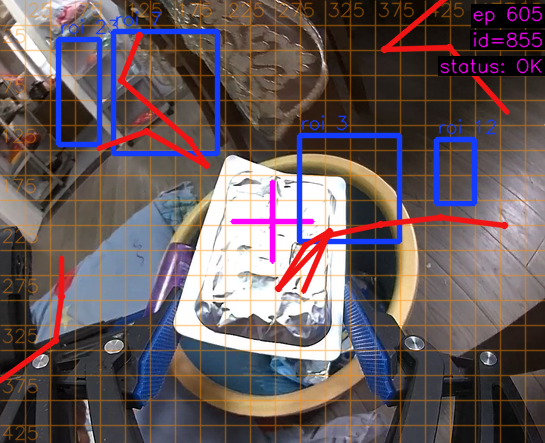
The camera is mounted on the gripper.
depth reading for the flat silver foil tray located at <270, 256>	0.12 m
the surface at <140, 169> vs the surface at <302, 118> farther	The surface at <140, 169>
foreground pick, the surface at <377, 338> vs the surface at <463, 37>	The surface at <377, 338>
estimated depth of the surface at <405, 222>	0.20 m
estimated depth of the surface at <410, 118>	0.65 m
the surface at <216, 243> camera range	0.12 m
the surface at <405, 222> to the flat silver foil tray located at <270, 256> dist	0.14 m
